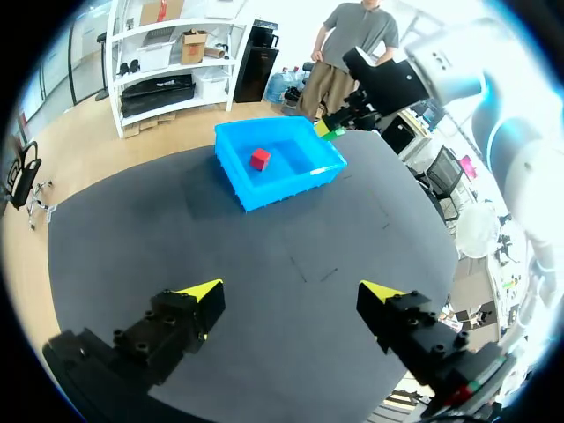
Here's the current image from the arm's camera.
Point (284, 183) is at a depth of 0.284 metres.
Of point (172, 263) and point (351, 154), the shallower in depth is point (172, 263).
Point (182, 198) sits 0.283 metres from the camera.
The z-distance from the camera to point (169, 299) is 0.066 metres.
